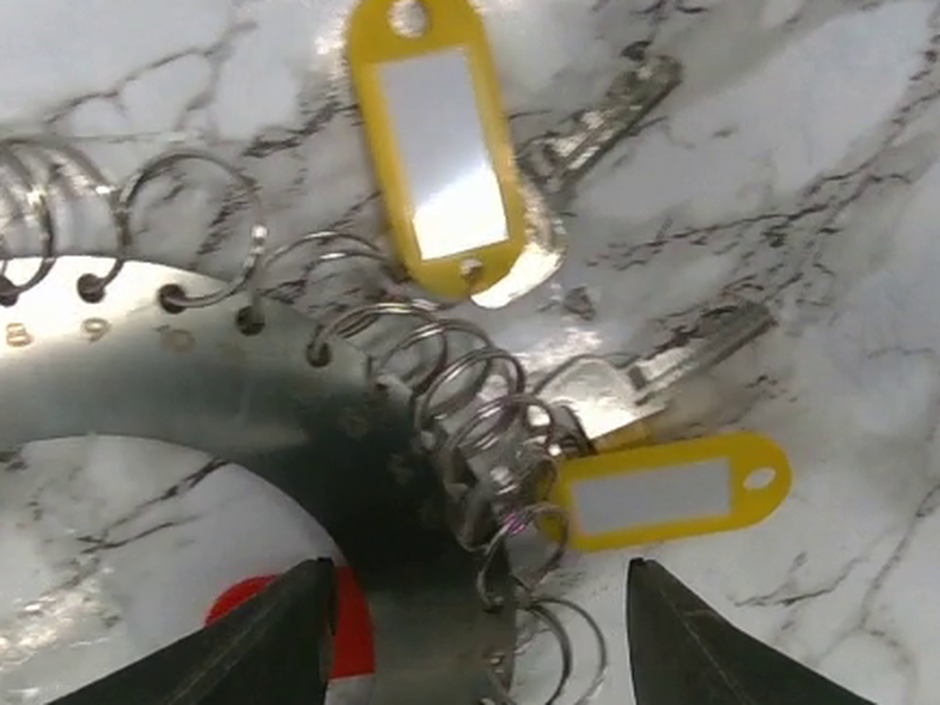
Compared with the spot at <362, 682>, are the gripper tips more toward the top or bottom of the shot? top
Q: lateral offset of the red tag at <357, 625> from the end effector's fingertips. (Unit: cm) left by 2.3 cm
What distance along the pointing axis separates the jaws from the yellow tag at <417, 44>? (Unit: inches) 2.1 in
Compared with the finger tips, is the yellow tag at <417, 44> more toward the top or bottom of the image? top
